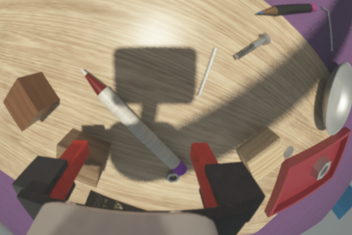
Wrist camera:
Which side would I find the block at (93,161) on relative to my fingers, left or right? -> left
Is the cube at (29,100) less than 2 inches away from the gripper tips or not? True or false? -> false
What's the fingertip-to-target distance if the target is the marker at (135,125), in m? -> ~0.031 metres
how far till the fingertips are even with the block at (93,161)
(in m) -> ~0.009 metres
